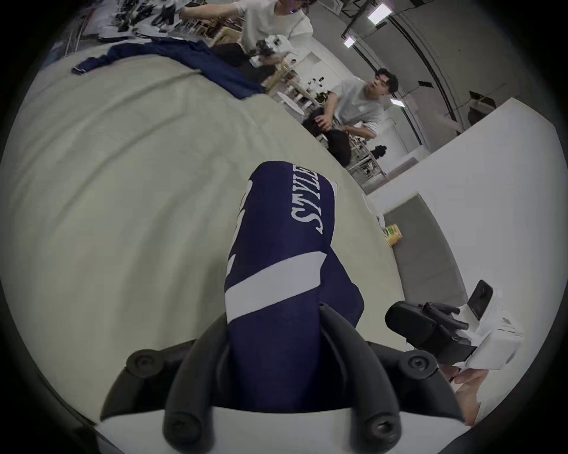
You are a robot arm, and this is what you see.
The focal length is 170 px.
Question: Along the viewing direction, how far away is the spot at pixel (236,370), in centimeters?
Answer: 5.5

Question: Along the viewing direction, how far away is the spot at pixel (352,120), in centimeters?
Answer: 115.7

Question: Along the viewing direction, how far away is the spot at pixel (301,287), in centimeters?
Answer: 7.0

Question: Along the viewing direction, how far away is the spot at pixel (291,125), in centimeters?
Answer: 67.3

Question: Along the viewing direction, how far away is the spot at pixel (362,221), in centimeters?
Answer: 71.2

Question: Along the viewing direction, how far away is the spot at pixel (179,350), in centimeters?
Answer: 5.7

